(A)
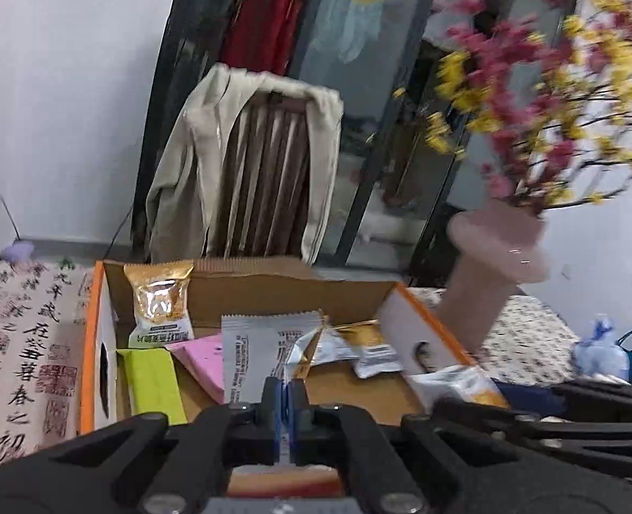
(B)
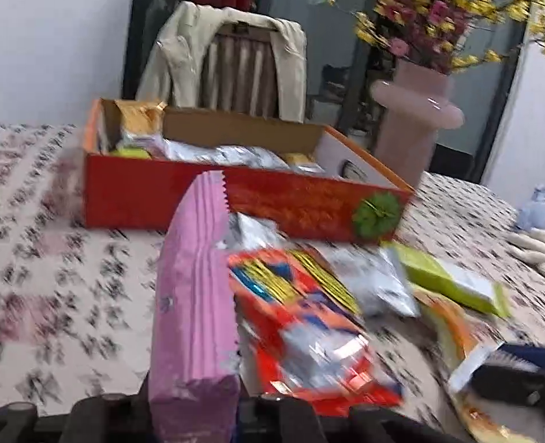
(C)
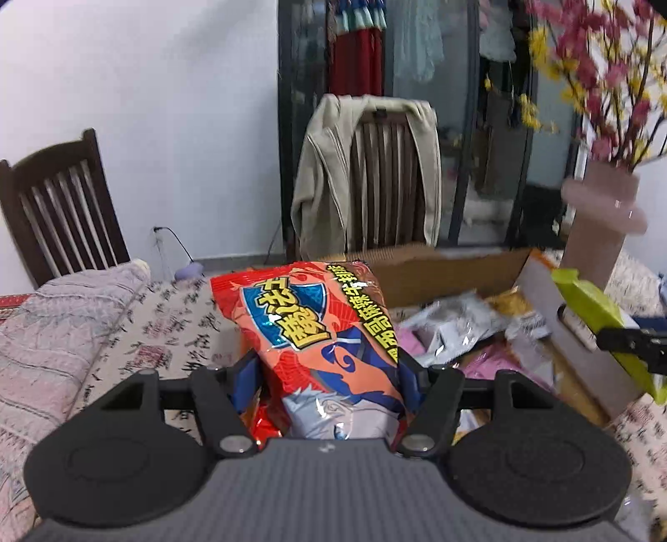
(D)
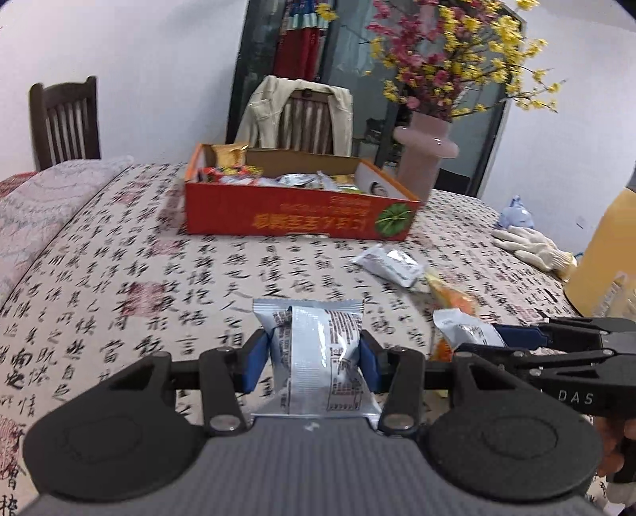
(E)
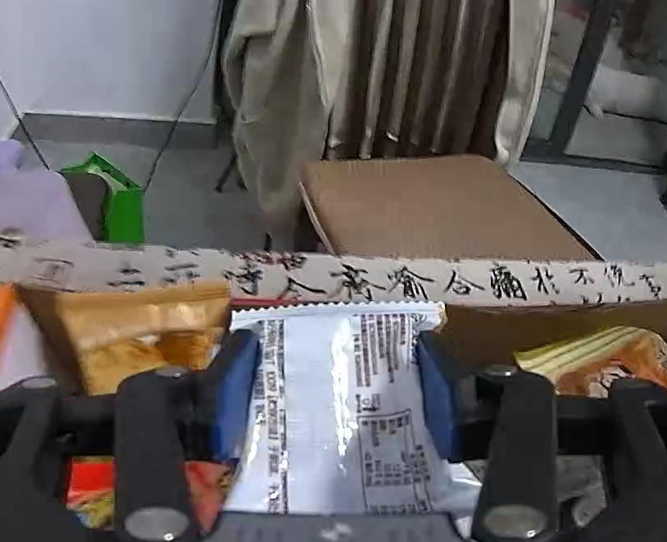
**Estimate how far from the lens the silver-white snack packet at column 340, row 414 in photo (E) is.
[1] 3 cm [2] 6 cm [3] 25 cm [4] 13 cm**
[4]

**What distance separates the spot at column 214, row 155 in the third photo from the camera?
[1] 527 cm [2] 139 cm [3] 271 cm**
[2]

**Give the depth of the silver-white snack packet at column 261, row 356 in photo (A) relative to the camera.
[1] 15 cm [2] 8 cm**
[1]

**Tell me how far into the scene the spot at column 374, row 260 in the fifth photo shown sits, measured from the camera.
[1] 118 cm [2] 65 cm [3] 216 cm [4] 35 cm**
[4]

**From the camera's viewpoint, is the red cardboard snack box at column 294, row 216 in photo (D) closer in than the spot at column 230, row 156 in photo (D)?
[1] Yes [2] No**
[1]

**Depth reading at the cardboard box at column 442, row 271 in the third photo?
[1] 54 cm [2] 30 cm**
[2]

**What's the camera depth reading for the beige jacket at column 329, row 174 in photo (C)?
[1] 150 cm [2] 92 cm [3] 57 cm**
[2]

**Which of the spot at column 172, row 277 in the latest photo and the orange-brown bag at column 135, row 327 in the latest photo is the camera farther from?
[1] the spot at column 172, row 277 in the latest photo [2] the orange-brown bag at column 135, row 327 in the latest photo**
[1]

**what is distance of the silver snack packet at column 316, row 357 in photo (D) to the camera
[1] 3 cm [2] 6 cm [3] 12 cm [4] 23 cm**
[3]

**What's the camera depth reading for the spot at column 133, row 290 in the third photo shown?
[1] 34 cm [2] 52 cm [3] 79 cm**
[1]

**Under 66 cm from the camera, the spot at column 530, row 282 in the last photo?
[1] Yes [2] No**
[1]

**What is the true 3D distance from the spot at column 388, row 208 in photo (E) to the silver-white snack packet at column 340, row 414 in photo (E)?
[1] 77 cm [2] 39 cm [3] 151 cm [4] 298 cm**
[1]

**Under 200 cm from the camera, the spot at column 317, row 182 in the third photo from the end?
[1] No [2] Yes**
[2]

